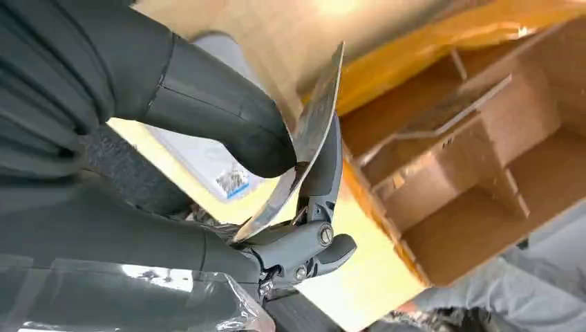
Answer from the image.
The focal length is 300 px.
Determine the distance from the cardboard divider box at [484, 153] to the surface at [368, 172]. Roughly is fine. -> 4 inches
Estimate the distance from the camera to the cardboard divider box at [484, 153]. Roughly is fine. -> 9 inches
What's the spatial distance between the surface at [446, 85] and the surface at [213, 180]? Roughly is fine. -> 8 inches
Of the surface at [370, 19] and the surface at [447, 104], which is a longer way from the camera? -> The surface at [370, 19]
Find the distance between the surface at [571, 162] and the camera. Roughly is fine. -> 10 inches
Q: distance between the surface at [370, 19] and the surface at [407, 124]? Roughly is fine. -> 4 inches
